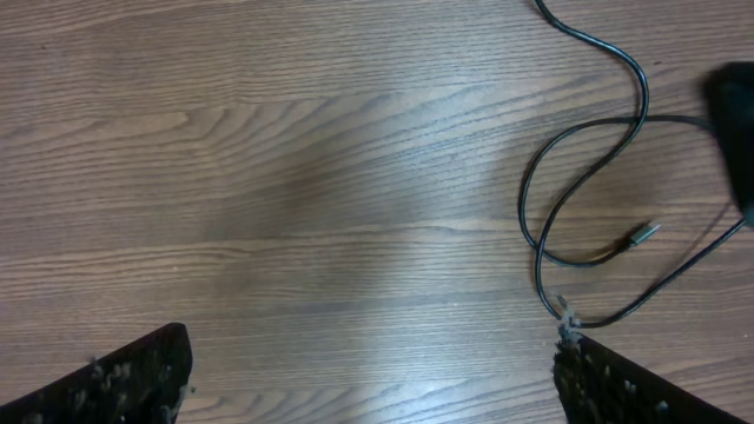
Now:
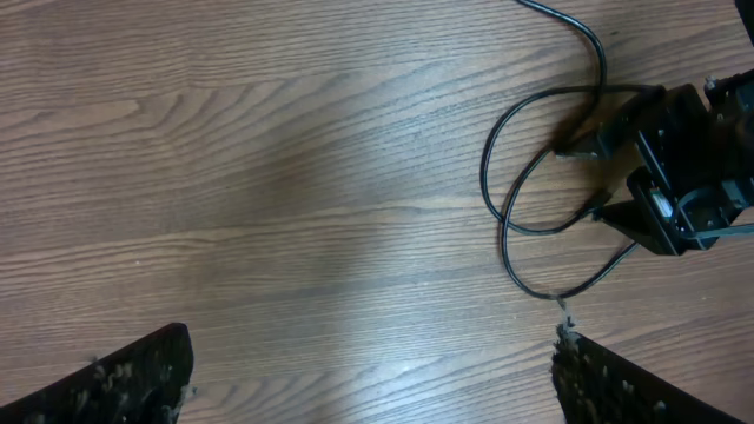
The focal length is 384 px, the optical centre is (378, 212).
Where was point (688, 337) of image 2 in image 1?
[728, 376]
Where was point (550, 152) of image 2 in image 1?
[589, 179]
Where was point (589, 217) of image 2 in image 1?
[627, 246]
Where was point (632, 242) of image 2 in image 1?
[670, 273]
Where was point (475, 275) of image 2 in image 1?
[505, 298]
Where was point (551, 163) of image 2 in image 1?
[589, 190]
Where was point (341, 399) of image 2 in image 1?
[364, 416]
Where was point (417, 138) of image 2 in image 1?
[454, 159]
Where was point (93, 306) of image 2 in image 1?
[130, 308]
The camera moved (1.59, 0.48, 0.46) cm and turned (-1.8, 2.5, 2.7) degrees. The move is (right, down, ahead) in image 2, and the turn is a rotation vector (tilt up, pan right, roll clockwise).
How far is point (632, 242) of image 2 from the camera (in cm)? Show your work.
Match in image 1: (670, 273)
Lens distortion: small
With the camera's turn undone = (670, 273) rotated by (1.8, -2.5, -2.7) degrees = (645, 246)
Shift in x = 645 - 632 = 13 px
Pixels from centre = 645 - 378 = 267 px
Depth = (focal length × move right - pixels from centre × move ahead) / shift = (384 × 1.59 - 267 × 0.46) / 13 = (610.56 - 122.82) / 13 = 487.74 / 13 = 37.5 cm
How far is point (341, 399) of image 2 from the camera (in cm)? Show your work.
Match in image 1: (364, 416)
Lens distortion: small
With the camera's turn undone = (364, 416) rotated by (1.8, -2.5, -2.7) degrees = (357, 402)
Shift in x = 357 - 341 = 16 px
Pixels from centre = 357 - 378 = -21 px
Depth = (focal length × move right - pixels from centre × move ahead) / shift = (384 × 1.59 - (-21) × 0.46) / 16 = (610.56 - (-9.66)) / 16 = 620.22 / 16 = 38.8 cm
